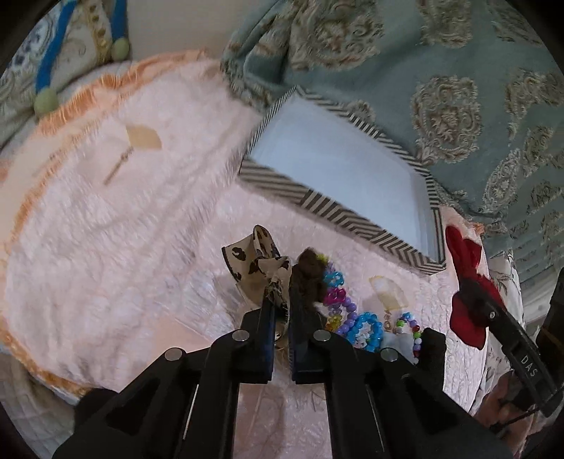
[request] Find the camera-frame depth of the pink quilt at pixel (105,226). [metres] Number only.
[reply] 0.154
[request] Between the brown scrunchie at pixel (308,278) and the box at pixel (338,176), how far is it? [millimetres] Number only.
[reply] 180
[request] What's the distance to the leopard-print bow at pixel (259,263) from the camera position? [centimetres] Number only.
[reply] 12.3
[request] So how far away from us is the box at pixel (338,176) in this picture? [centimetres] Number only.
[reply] 29.6
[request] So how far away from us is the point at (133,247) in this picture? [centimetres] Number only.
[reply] 15.6
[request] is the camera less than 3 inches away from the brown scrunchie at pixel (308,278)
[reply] no
